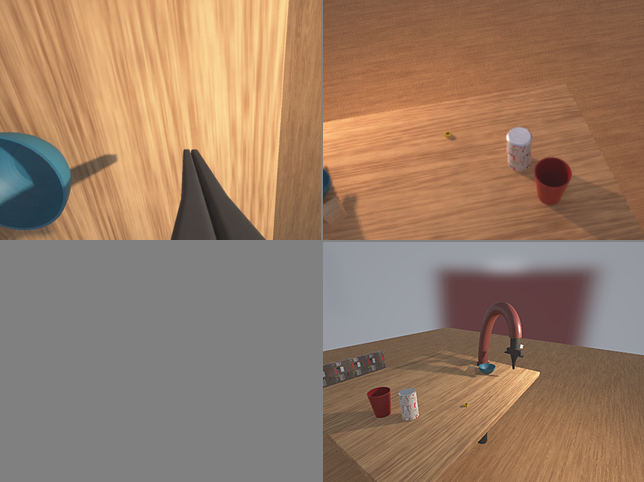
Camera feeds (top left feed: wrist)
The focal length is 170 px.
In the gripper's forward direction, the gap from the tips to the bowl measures 5 cm.
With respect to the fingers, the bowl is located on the left.
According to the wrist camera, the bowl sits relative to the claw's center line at 8 cm down.
